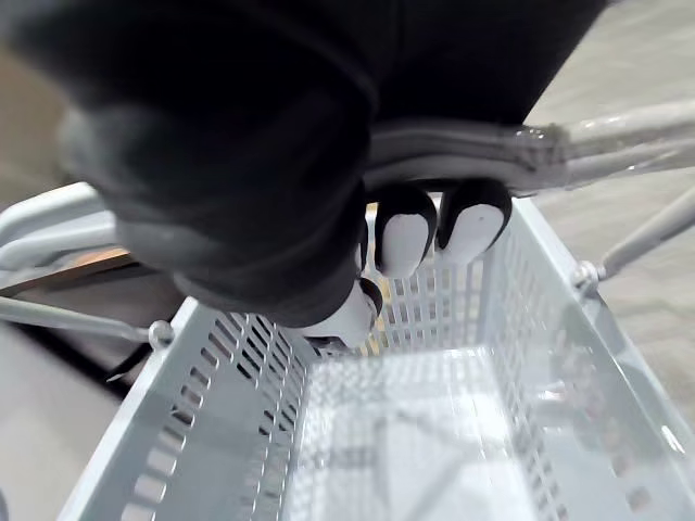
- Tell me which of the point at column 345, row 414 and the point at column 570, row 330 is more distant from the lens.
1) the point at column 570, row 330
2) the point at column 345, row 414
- 2
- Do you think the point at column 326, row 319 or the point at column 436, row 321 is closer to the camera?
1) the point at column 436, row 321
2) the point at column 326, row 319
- 2
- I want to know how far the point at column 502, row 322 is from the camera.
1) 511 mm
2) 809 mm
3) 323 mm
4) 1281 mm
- 3
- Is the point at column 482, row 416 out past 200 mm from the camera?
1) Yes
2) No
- 1
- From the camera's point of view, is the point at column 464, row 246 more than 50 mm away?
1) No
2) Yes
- 2
